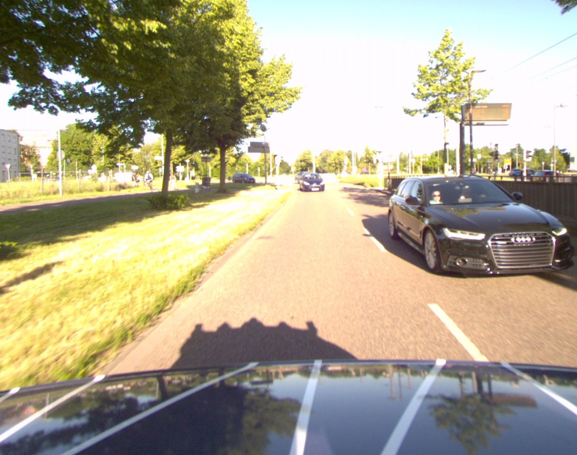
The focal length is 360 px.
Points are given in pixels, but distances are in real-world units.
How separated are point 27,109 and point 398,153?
54.8m

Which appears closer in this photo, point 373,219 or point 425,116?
point 373,219

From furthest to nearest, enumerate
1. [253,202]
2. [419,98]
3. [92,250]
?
[253,202]
[419,98]
[92,250]

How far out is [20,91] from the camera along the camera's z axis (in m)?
9.27

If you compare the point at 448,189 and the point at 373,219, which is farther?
the point at 373,219

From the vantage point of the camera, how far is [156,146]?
79506mm

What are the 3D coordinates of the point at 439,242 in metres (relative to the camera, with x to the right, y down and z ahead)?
(2.39, 0.22, 5.61)

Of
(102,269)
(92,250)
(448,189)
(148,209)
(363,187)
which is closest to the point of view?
(102,269)

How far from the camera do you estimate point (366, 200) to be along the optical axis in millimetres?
19884

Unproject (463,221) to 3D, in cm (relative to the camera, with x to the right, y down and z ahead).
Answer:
(285, -10, 568)

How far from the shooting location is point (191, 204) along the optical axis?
18.6 metres

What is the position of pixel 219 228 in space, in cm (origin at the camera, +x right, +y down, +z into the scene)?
(-190, -1, 1053)

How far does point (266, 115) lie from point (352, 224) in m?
15.6

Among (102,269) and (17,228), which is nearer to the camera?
(102,269)

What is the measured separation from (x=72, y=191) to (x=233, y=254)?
2437 centimetres

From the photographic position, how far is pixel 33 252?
27.6 ft

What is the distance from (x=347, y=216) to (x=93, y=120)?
1199 centimetres

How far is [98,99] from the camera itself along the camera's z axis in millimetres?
15676

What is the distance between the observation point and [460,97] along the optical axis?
15.5m

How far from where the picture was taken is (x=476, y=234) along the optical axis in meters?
5.54

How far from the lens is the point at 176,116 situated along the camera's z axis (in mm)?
14302

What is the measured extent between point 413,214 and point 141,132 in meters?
10.4

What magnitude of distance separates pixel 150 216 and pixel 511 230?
1231cm
